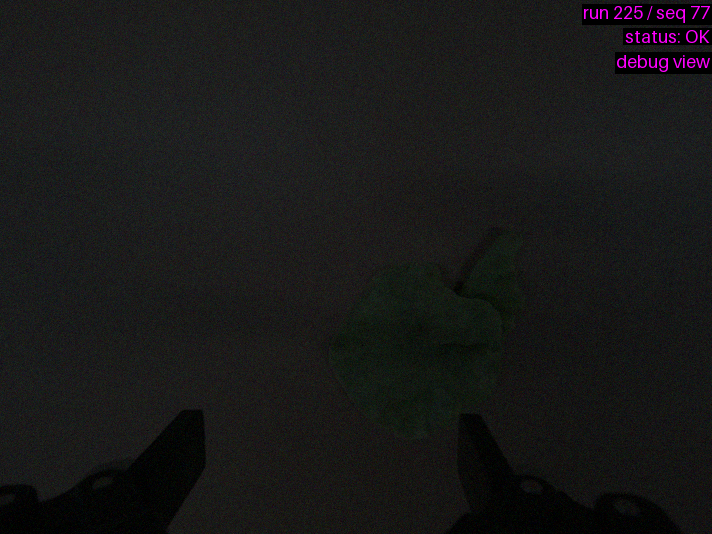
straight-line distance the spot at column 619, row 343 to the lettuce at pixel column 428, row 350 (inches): 4.8
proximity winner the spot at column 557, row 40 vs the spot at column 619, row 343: spot at column 557, row 40
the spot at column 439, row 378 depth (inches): 11.1
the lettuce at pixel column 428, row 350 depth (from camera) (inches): 10.9
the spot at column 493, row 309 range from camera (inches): 9.7
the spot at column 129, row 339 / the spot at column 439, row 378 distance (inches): 8.4
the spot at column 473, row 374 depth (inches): 10.9
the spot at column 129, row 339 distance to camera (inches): 11.7
